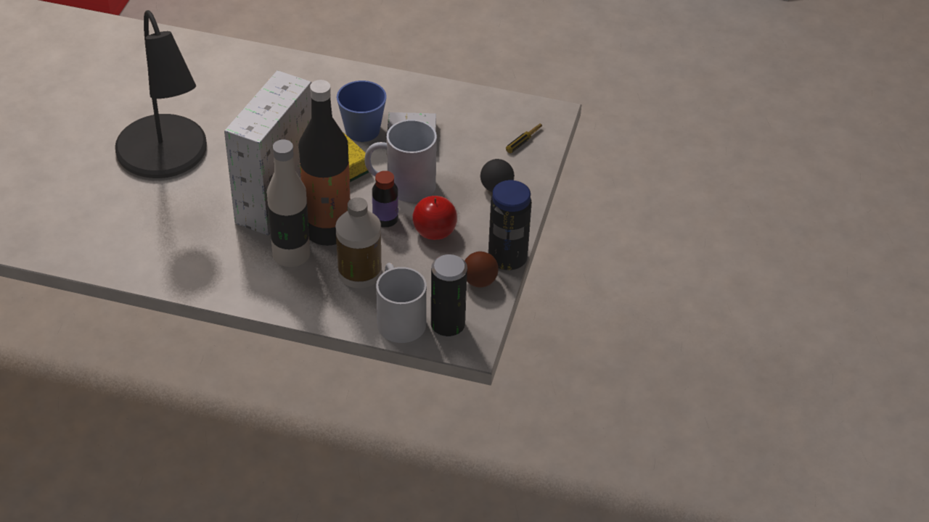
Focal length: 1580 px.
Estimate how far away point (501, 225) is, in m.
2.442
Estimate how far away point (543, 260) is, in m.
3.580
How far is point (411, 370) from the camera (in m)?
3.348
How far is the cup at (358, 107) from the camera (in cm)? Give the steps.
True size ≈ 10.5 cm
Endpoints: (352, 139), (364, 80)
Size in pixels = sqrt((364 - 352)^2 + (139 - 80)^2) = 60 px
Distance from the camera = focal length * true size / size in pixels = 1580 * 10.5 / 60 = 276.5 cm
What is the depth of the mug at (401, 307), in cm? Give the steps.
True size ≈ 11.4 cm
Endpoints: (401, 267), (401, 342)
Size in pixels = 342 - 267 = 75 px
Distance from the camera = focal length * true size / size in pixels = 1580 * 11.4 / 75 = 240.2 cm
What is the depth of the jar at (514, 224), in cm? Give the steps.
True size ≈ 6.1 cm
Endpoints: (490, 223), (529, 226)
Size in pixels = sqrt((529 - 490)^2 + (226 - 223)^2) = 39 px
Distance from the camera = focal length * true size / size in pixels = 1580 * 6.1 / 39 = 247.1 cm
